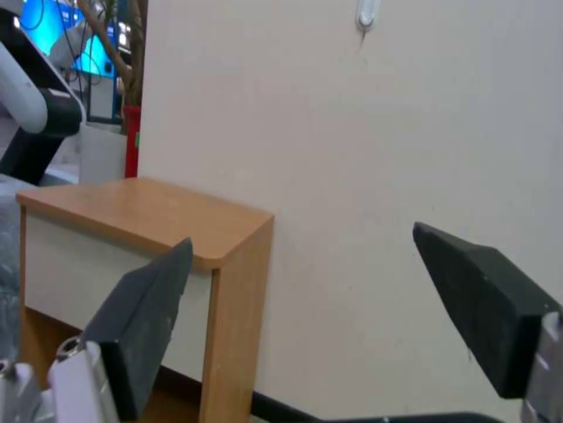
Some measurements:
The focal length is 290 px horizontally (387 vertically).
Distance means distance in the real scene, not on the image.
How far off is the point at column 451, row 370 from the point at column 410, row 70? 558 millimeters
How far off is the point at column 230, row 202 from the point at column 355, row 155? 336 millimeters
How far off is the point at column 127, row 251 from the point at column 476, row 140? 721 millimeters
closer one? the point at column 410, row 70 / the point at column 230, row 202 the point at column 410, row 70
From the camera's point of view, which is nearer: the point at column 451, row 370 or the point at column 176, row 352? the point at column 176, row 352
